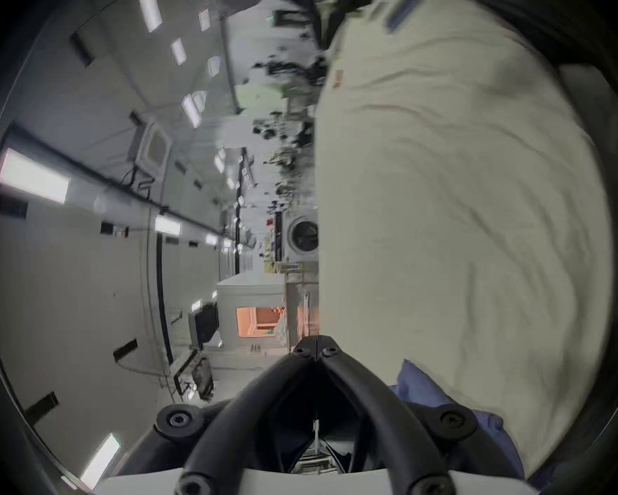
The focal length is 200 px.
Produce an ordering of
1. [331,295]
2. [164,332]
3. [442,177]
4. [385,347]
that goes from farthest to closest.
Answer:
[164,332] → [331,295] → [385,347] → [442,177]

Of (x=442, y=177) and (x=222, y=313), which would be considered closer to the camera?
(x=442, y=177)

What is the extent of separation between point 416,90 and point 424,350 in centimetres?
48.7

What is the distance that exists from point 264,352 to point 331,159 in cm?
685.6

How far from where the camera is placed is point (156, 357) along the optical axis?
464.4cm

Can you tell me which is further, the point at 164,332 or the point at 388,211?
the point at 164,332

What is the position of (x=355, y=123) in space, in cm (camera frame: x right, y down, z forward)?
(15.1, -41.6, 56.9)

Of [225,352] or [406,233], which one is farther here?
[225,352]

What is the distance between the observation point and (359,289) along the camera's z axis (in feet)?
1.882

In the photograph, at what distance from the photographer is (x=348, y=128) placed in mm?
631

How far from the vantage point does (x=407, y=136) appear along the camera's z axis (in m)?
0.322

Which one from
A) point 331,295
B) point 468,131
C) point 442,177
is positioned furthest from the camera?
point 331,295

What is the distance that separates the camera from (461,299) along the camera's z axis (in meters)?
0.217

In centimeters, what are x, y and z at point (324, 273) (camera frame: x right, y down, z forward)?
(8.0, 13.1, 100.9)

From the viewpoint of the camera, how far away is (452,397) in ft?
0.618

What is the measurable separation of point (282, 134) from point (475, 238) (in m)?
5.412

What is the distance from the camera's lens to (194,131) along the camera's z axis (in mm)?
6006

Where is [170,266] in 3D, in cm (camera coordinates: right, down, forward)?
(-558.9, 73.1, 673.2)

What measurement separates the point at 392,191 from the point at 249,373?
24.087 feet

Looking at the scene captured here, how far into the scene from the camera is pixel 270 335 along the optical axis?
679.6 centimetres

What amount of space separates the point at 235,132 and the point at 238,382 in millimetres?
8740

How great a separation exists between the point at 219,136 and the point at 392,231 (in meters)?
7.912

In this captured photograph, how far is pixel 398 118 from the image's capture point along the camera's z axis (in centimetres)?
34.1
